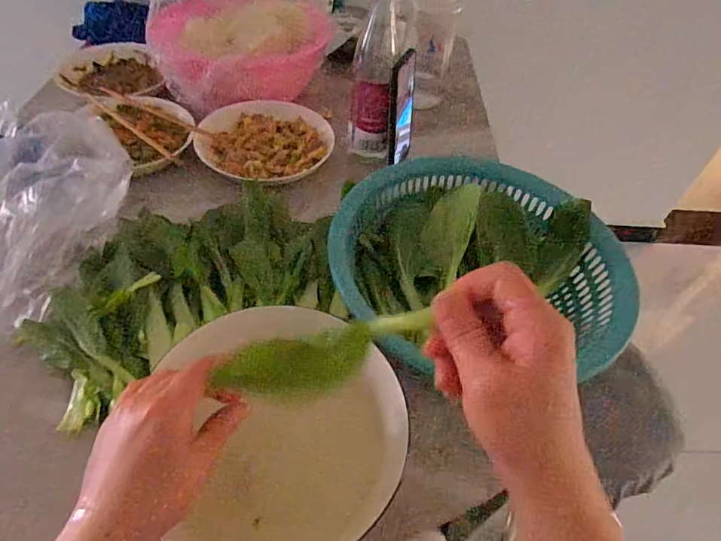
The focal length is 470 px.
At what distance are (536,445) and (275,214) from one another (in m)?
0.398

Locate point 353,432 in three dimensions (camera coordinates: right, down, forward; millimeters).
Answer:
(-5, 131, 377)

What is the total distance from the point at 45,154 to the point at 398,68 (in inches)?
16.01

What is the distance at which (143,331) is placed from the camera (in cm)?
45.6

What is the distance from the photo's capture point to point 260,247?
1.715 ft

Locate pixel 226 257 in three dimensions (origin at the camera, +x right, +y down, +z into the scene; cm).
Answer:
(-14.7, -1.4, 51.2)

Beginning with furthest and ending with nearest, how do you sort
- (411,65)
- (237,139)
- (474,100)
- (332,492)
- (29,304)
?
(474,100) → (237,139) → (411,65) → (29,304) → (332,492)

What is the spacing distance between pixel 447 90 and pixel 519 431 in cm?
73.9

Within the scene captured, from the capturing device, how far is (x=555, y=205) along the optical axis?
0.545 metres

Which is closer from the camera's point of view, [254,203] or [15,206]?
[15,206]

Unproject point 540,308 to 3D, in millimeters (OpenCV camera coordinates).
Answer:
(92, 19, 239)

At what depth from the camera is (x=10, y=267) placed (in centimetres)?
41.3

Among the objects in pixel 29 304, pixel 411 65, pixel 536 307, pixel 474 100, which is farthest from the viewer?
pixel 474 100

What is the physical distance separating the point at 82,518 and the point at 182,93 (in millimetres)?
621

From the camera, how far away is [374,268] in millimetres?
513

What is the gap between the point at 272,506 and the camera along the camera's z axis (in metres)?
0.348

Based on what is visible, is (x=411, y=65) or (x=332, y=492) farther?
(x=411, y=65)

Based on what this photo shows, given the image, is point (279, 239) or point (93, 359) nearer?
point (93, 359)

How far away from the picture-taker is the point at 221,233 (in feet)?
1.747

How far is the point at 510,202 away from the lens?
576 millimetres

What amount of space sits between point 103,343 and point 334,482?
0.259 m

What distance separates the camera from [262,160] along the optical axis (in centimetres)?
66.1

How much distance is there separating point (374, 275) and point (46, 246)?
0.350 m
